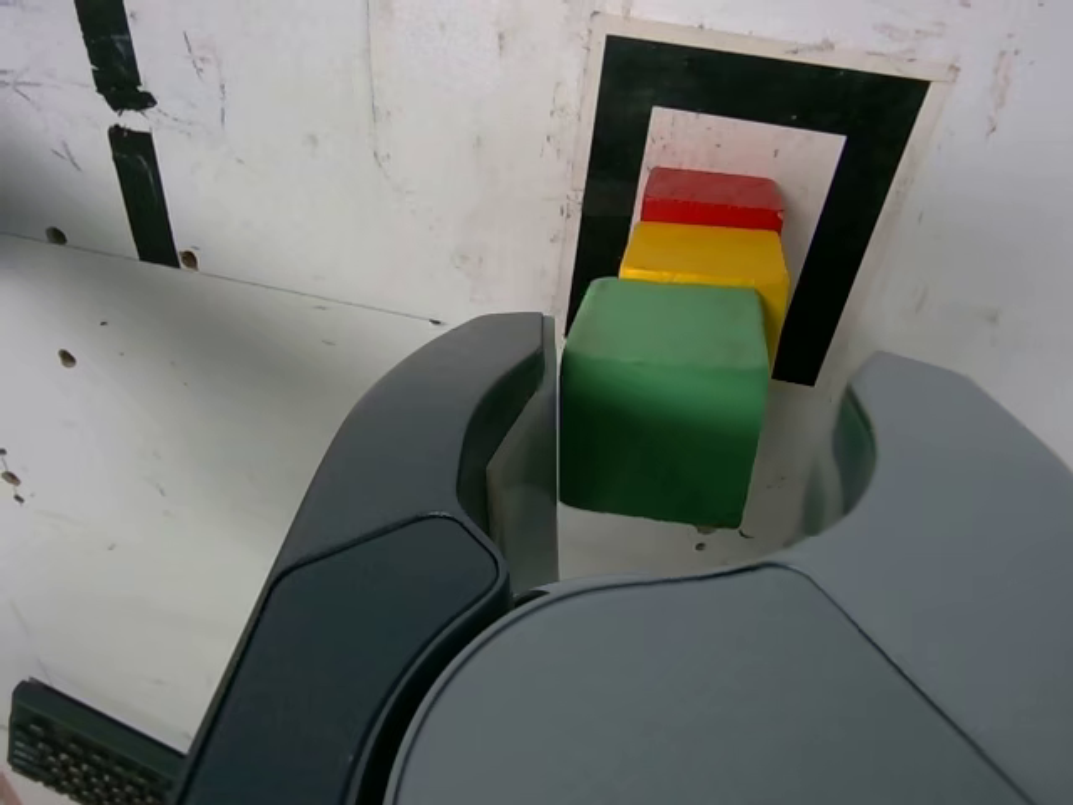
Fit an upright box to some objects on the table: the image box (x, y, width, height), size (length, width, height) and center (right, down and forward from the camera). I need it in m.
- red block: [640, 168, 143, 65], [0.039, 0.009, 0.040], [0.054, -0.064, 0.201] m

